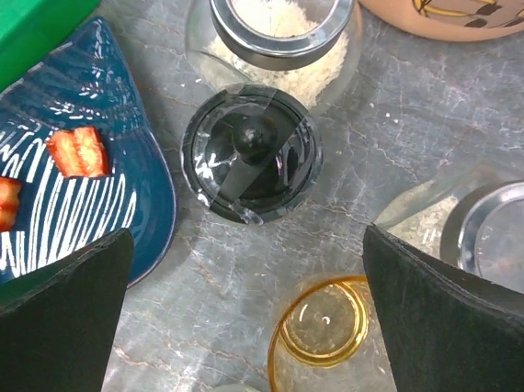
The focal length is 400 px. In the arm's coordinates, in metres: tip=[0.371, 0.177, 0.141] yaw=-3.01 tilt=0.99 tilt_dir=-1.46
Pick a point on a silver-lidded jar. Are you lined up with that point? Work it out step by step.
Silver-lidded jar: pixel (491, 220)
Where the gripper would land if lowered straight down: (242, 233)
Error right in the picture: about 0.111 m
Error up in the picture: about 0.006 m
Picture right, in the arm's axes = (cos(yaw), sin(yaw)) = (cos(-3.01), sin(-3.01)) = (-0.991, -0.131)
Picture up, in the arm's axes = (-sin(yaw), cos(yaw)) = (0.131, -0.991)
Move = error right * picture right + error up * picture up = 0.111 * (-0.991, -0.131) + 0.006 * (0.131, -0.991) = (-0.109, -0.020) m
Goal = tip + move = (0.371, 0.177) + (-0.109, -0.020) = (0.262, 0.157) m
Length of the move = sqrt((-0.109)^2 + (-0.020)^2) = 0.111 m
Lined up (within 0.02 m)? 0.111 >= 0.02, so no
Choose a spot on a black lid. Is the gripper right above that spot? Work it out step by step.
Black lid: pixel (250, 143)
Where the gripper would land if lowered straight down: (242, 233)
Error right in the picture: about 0.001 m
Error up in the picture: about 0.031 m
Picture right, in the arm's axes = (cos(yaw), sin(yaw)) = (cos(-3.01), sin(-3.01)) = (-0.991, -0.131)
Picture up, in the arm's axes = (-sin(yaw), cos(yaw)) = (0.131, -0.991)
Move = error right * picture right + error up * picture up = 0.001 * (-0.991, -0.131) + 0.031 * (0.131, -0.991) = (0.003, -0.031) m
Goal = tip + move = (0.371, 0.177) + (0.003, -0.031) = (0.374, 0.146) m
Length of the move = sqrt(0.003^2 + (-0.031)^2) = 0.031 m
Lined up (within 0.02 m)? 0.031 >= 0.02, so no
